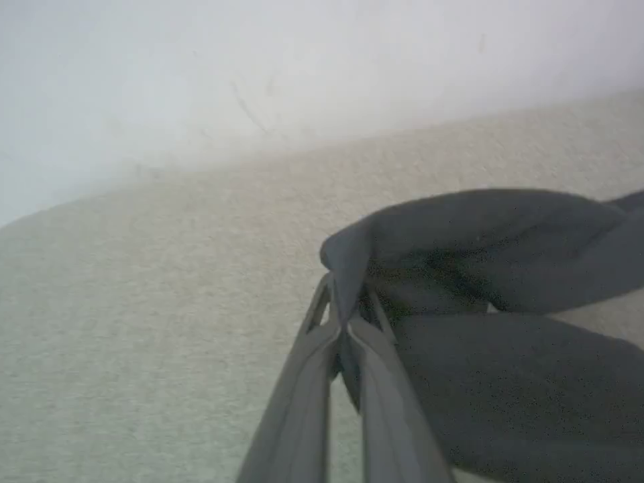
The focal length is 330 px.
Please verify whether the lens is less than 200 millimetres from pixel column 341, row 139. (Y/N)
N
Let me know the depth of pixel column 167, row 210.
278 millimetres
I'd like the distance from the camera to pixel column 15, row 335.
229 millimetres
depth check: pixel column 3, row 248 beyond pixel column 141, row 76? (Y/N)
N
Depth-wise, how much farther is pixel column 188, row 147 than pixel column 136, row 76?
78 millimetres
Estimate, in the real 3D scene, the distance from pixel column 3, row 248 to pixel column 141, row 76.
202 millimetres
